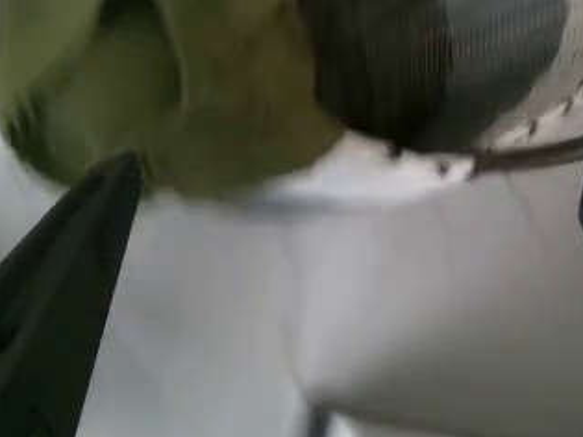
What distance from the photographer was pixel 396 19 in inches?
28.58

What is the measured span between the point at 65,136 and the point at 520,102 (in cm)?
41.2

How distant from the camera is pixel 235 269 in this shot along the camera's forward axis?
2.465ft

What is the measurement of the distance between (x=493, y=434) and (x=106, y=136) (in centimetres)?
78.1

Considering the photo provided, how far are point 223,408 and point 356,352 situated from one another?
18.7 centimetres

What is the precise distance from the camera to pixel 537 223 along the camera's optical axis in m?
0.927

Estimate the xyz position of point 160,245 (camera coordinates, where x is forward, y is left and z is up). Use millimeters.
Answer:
(716, 154, -31)

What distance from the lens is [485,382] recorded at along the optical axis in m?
0.869

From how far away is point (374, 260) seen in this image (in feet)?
2.690

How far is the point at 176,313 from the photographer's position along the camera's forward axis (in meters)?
0.722

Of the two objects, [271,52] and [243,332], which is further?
[243,332]

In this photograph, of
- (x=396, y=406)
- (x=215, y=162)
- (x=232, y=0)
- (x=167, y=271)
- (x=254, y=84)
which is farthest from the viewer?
(x=396, y=406)

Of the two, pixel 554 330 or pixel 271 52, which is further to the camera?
pixel 554 330

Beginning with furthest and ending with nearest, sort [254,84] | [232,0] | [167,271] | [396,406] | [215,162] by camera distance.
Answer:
[396,406] > [167,271] > [215,162] > [254,84] > [232,0]

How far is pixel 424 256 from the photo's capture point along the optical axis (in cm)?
84.8

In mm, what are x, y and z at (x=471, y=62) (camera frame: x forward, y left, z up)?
(676, -208, 181)

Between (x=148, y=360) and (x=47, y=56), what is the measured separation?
0.520 meters

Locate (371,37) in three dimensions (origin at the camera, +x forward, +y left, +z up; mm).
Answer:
(757, -102, 233)

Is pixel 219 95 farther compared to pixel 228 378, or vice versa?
pixel 228 378

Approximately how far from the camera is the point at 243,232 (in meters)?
0.757

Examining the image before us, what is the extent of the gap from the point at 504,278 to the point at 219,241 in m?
0.441

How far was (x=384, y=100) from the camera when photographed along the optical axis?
76.2 centimetres

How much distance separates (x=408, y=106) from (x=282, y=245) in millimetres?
237
